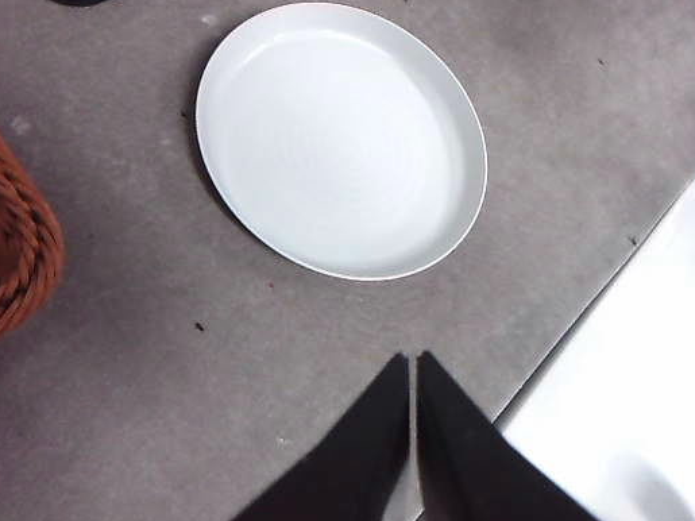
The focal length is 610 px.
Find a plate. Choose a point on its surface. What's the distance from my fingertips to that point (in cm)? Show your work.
Where the fingertips would meet: at (418, 370), depth ≈ 12.3 cm
Plate: at (339, 141), depth ≈ 38.8 cm
Forward = object depth - fingertip depth = 38.8 - 12.3 = 26.5 cm
Right of the fingertips ≈ -4.8 cm
Down from the fingertips ≈ -8.2 cm
Straight-line distance = √(forward² + right² + down²) = √(26.5² + (-4.8)² + (-8.2)²) = 28.2 cm
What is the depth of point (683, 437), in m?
0.43
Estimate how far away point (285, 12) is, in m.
0.39
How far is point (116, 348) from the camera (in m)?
0.30
